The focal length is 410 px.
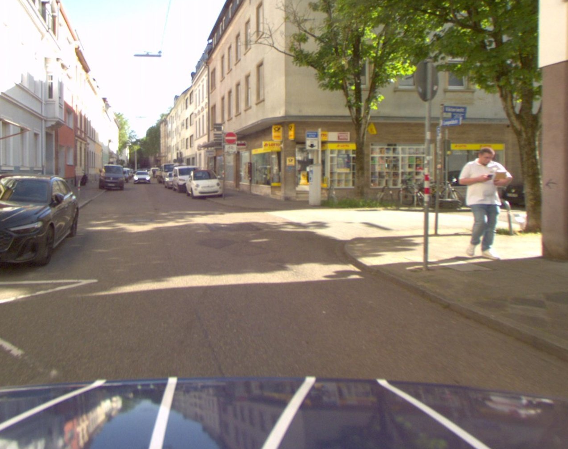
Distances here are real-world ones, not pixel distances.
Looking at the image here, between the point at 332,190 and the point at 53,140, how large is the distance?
640 inches

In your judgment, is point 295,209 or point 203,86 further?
point 203,86

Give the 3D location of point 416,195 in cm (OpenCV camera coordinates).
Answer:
(476, -119, 1755)

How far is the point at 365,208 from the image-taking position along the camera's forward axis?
16.8 m

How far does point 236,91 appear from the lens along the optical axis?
27.4 m

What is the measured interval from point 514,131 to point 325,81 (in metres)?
7.50

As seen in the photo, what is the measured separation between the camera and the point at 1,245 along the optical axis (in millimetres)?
5012

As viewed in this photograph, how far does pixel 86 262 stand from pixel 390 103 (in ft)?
55.3

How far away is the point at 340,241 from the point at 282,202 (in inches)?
337

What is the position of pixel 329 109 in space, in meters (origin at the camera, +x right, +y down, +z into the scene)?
(1.90, -5.24, 19.26)

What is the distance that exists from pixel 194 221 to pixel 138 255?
5122mm

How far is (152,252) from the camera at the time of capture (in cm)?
794

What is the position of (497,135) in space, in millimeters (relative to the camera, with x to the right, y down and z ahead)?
(9563, -4328, 22164)

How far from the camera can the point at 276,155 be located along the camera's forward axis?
2142cm

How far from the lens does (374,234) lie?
1148 cm

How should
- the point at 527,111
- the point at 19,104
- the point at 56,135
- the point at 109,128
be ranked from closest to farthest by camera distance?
1. the point at 527,111
2. the point at 19,104
3. the point at 56,135
4. the point at 109,128

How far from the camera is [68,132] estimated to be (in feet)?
84.2

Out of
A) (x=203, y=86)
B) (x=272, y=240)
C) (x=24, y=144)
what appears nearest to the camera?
(x=272, y=240)

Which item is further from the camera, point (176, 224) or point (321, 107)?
point (321, 107)

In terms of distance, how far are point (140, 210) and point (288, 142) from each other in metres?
7.42

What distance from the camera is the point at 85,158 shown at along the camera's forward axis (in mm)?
34687

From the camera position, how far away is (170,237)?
31.5 ft

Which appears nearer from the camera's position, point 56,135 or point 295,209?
point 295,209
